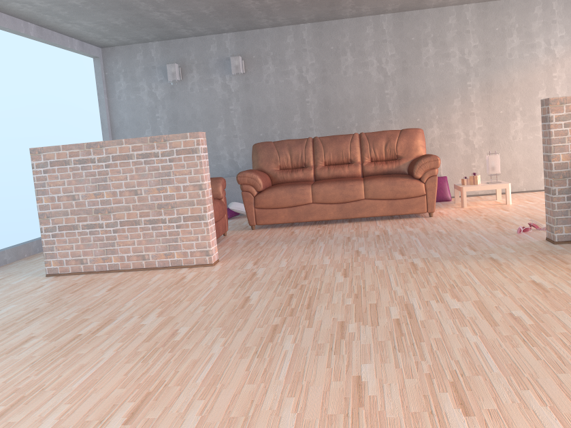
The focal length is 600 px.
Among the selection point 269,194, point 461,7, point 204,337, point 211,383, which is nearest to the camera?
point 211,383

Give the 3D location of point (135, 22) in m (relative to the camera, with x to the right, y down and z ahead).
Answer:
(-1.74, -2.23, 6.97)

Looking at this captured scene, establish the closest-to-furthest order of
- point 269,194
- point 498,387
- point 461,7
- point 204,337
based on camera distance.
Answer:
point 498,387 < point 204,337 < point 269,194 < point 461,7

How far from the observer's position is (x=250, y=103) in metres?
8.21

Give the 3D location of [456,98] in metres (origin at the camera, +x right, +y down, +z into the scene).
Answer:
(2.22, -1.51, 7.90)

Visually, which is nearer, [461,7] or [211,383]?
[211,383]

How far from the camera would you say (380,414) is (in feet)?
6.45

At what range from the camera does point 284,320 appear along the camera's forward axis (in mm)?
3112

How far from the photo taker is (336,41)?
799 centimetres

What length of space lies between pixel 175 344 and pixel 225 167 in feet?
18.5

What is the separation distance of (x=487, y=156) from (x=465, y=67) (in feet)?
4.81

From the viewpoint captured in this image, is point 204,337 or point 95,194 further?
point 95,194

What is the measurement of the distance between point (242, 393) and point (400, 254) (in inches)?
101

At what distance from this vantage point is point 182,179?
15.4ft

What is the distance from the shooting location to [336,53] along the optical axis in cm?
801

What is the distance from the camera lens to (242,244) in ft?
18.7

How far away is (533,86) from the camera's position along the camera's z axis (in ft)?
25.5

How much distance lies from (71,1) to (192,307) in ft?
12.4

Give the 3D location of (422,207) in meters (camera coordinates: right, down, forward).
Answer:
(1.45, -0.06, 6.40)

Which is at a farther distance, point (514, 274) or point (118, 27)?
point (118, 27)

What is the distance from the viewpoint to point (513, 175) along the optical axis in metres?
7.94

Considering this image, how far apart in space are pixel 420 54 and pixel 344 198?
2.63 m

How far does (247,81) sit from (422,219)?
3.28m
